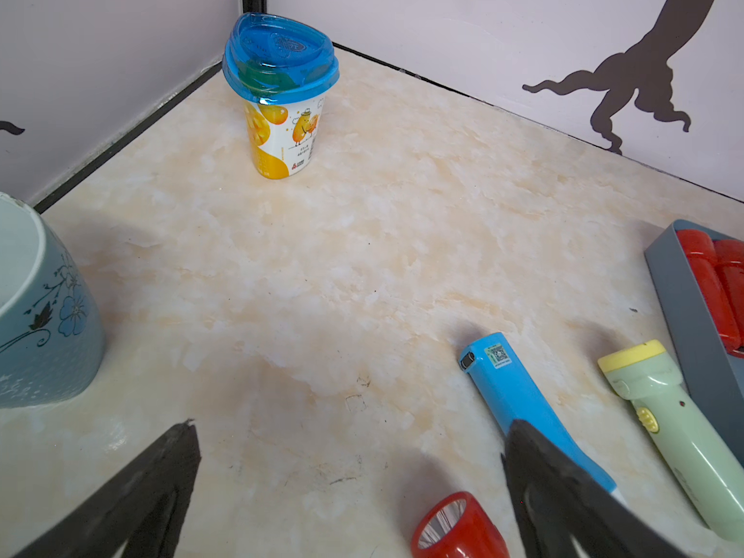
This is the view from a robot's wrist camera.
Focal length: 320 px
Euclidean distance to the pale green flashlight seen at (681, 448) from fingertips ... 11 inches
